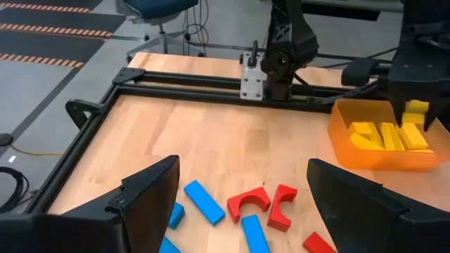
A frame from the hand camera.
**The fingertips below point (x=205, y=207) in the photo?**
no

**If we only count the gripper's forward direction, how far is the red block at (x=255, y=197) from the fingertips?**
7.8 inches

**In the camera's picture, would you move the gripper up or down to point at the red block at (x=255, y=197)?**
down

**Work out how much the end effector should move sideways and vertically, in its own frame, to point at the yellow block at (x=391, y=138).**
12.0 inches right / 4.3 inches down

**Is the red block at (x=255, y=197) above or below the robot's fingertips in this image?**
below

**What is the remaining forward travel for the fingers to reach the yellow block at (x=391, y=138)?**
12.1 inches

